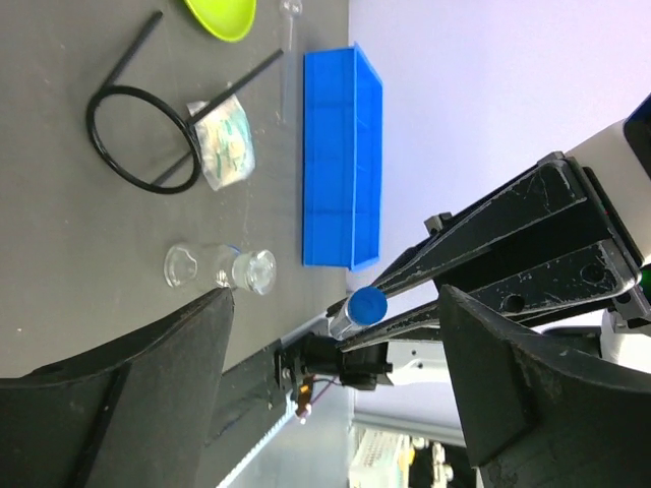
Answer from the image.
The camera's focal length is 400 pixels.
<question>For a robot that picked up the blue cap near (367,304), which way would it carry it to reach the lime-green plate near (227,19), left or right in the frame?</question>
<answer>left</answer>
<question>From what you can see, is the blue cap near (367,304) narrow enough to fit between fingers opened to 3.1 centimeters?</question>
<answer>yes</answer>
<question>Does the blue cap near (367,304) need to move down or up in the image so that it reaches the lime-green plate near (227,19)?</question>
<answer>up</answer>
<question>If the blue cap near (367,304) is the reference, is the lime-green plate near (227,19) farther from the camera or closer?</question>
<answer>farther</answer>
